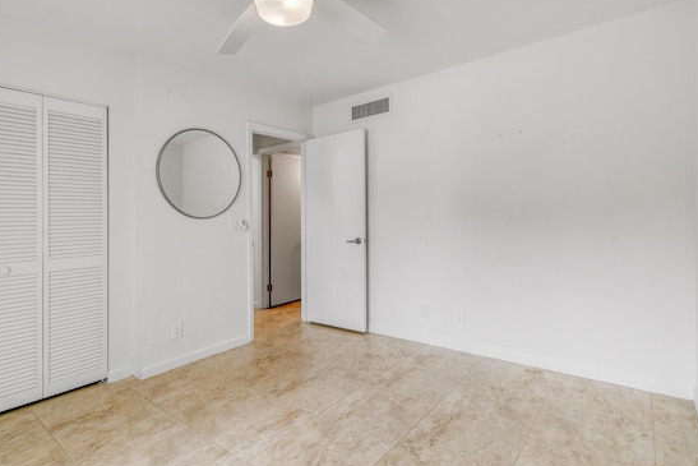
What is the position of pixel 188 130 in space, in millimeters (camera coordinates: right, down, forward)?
(-1297, -824, 2851)

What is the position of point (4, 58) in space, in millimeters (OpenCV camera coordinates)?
(-2070, -1051, 2080)

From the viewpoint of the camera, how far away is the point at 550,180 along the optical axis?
8.60 feet

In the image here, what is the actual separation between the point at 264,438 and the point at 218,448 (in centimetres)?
23

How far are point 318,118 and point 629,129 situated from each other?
272 cm

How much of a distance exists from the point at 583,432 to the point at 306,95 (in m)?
3.33

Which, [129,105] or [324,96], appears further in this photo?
[324,96]

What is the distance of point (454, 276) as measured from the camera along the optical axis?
3.08 metres

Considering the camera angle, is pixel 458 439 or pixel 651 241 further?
pixel 651 241

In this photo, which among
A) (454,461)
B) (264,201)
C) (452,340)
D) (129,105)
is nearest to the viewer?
(454,461)

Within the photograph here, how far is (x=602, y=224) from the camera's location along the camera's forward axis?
8.03ft

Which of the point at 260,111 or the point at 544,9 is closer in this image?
the point at 544,9

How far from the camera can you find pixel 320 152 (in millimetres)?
3754

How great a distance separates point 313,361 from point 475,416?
1.28 m

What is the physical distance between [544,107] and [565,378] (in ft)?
6.21

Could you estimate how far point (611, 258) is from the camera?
243cm

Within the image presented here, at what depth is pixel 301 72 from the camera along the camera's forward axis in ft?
9.83

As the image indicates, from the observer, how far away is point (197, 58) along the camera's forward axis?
2.66 meters

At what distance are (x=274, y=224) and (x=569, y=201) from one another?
3287 mm

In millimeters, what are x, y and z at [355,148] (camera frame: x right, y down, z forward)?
(55, -825, 3510)

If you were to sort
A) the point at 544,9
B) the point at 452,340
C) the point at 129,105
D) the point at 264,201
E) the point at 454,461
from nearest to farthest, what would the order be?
the point at 454,461 < the point at 544,9 < the point at 129,105 < the point at 452,340 < the point at 264,201

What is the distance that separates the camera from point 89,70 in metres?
2.42

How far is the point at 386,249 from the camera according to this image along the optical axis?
11.4ft
